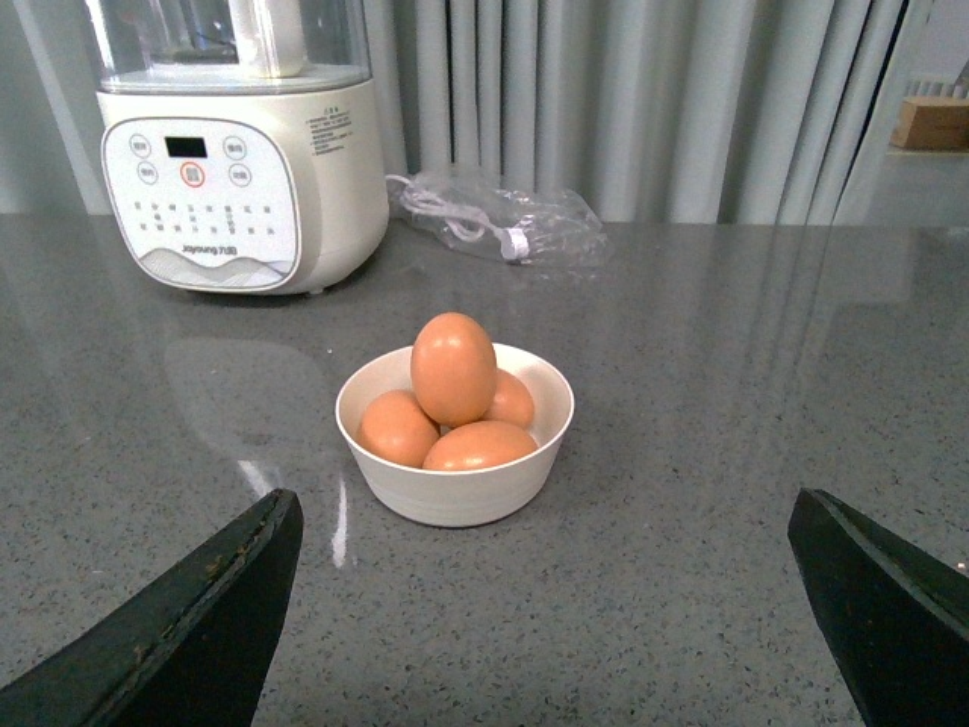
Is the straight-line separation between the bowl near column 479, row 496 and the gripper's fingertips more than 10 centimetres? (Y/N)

Y

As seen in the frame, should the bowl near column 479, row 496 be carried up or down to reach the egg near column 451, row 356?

up

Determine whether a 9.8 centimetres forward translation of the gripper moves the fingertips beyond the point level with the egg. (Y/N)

N

